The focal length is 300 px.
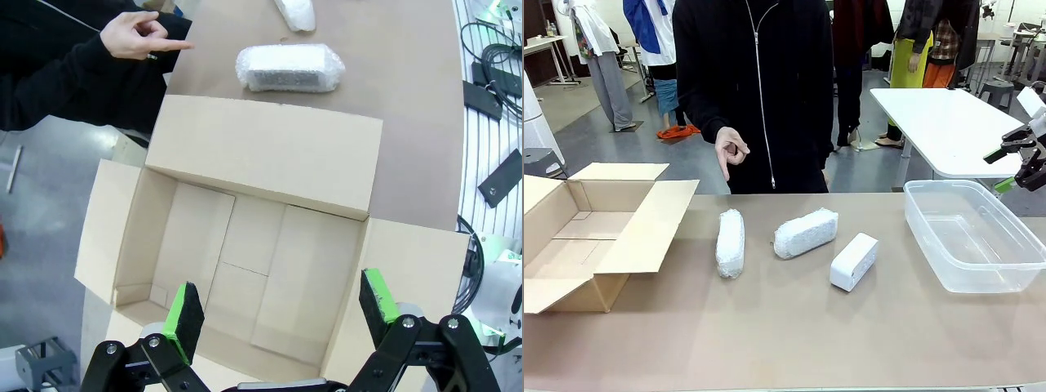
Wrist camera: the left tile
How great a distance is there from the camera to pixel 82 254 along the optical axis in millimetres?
470

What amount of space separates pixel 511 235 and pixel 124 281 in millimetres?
782

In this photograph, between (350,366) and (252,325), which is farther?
(252,325)

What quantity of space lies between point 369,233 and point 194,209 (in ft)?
1.022

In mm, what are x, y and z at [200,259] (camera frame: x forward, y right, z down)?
(508, -106, 106)

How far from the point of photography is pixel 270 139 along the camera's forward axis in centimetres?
38.9

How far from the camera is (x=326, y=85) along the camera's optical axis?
1.530 ft

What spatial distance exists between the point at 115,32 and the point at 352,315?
543 millimetres

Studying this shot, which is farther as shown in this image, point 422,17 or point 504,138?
point 504,138

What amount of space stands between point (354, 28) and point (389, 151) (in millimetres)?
264

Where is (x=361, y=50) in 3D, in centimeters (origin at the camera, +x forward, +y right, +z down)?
(48.4, 19.0, -27.8)

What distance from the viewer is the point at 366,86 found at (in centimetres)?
47.3

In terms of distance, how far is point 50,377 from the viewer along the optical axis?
61.94 inches

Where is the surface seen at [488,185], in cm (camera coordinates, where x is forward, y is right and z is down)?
(49.6, 48.8, -2.9)

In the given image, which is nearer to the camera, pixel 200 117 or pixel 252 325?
pixel 200 117

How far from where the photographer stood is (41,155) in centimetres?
207.0

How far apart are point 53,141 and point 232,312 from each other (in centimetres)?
240.9

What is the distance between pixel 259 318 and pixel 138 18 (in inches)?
21.10

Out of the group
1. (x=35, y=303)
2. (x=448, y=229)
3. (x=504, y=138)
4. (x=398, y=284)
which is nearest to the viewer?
(x=398, y=284)

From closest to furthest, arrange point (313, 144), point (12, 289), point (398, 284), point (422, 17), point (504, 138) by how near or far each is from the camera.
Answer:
point (398, 284) < point (313, 144) < point (422, 17) < point (504, 138) < point (12, 289)

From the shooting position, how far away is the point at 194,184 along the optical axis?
0.513m

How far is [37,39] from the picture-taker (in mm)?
409

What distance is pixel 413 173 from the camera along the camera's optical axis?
43.4 cm
